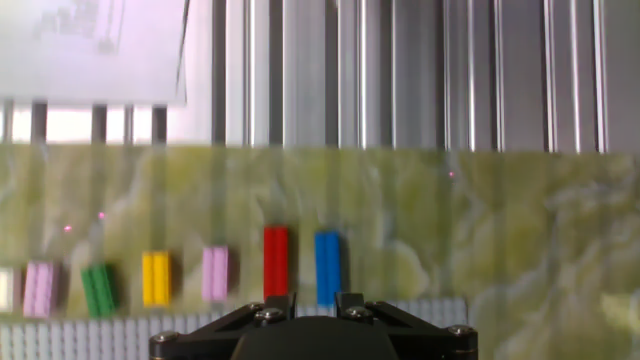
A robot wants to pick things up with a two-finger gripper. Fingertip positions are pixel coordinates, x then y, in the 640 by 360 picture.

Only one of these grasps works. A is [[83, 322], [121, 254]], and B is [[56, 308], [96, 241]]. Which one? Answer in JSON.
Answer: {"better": "A", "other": "slips"}

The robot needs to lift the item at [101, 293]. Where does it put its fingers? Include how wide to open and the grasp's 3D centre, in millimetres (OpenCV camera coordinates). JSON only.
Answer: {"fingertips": [[70, 296], [131, 281]], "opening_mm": 39, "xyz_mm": [-142, 73, 292]}

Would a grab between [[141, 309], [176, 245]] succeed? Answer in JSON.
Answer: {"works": true}

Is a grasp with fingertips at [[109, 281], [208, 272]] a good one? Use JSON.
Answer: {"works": false, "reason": "blocked"}

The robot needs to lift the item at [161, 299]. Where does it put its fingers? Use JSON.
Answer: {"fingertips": [[129, 280], [189, 274]]}

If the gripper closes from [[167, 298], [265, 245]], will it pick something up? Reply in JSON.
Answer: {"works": false, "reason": "blocked"}

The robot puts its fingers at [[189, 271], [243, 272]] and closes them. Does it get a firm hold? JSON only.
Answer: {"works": true}

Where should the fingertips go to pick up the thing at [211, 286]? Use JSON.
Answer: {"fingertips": [[188, 272], [244, 272]]}

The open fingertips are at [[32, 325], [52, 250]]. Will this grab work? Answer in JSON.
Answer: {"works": true}

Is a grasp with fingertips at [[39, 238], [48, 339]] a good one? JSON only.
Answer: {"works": true}

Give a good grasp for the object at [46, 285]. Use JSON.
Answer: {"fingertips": [[41, 341], [44, 235]]}

